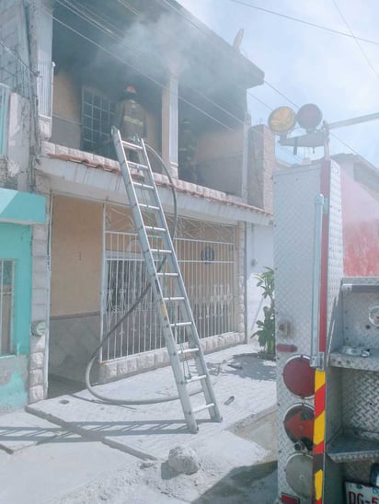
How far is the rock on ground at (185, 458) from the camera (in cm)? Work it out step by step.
Edge pixels: (167, 461), (199, 461)
Actual size ≈ 28.1 cm
Size in pixels = 199 − 167 = 32 px
Focal length ≈ 420 px
Depth = focal length × actual size / size in pixels = 420 × 28.1 / 32 = 368.8 cm
